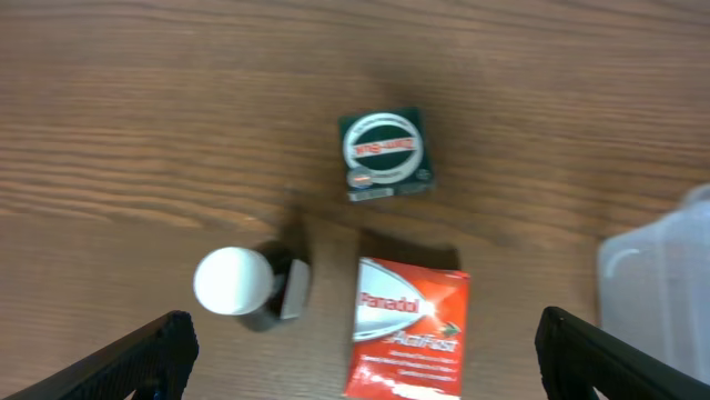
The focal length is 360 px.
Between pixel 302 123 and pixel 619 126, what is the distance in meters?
0.258

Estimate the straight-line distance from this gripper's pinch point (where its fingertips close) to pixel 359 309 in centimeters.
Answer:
13.6

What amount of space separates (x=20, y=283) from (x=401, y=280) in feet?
0.959

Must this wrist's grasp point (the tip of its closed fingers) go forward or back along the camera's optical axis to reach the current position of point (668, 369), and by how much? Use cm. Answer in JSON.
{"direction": "back", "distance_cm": 3.3}

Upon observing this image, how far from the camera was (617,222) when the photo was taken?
0.266 m

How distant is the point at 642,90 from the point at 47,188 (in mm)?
502

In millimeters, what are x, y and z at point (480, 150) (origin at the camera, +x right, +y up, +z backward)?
(98, 40, -288)

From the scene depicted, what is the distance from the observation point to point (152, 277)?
0.273 metres

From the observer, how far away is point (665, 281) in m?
0.185

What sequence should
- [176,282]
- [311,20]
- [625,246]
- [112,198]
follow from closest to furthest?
[625,246]
[176,282]
[112,198]
[311,20]

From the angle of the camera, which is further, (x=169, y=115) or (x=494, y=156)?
(x=169, y=115)

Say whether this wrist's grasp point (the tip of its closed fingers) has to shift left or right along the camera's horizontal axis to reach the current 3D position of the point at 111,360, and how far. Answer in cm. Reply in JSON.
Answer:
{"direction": "left", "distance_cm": 4.5}

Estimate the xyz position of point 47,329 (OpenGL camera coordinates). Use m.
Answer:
(-0.231, -0.096, -0.265)

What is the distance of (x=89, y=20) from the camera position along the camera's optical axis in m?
0.347

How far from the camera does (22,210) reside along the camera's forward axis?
29.4cm

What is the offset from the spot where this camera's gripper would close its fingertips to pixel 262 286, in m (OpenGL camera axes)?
(-0.042, -0.005, -0.067)

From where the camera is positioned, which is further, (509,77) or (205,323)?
(509,77)

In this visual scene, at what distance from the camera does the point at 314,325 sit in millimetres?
257

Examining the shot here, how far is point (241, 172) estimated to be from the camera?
29.3cm

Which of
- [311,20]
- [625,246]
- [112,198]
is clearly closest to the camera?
[625,246]

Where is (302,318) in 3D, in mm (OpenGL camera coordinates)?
(-40, -84, -259)

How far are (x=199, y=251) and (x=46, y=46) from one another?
0.265 metres

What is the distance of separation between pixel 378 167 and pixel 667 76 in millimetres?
257

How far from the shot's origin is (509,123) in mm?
293

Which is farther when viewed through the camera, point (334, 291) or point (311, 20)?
point (311, 20)

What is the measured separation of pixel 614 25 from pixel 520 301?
0.843ft

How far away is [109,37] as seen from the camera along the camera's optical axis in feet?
1.115
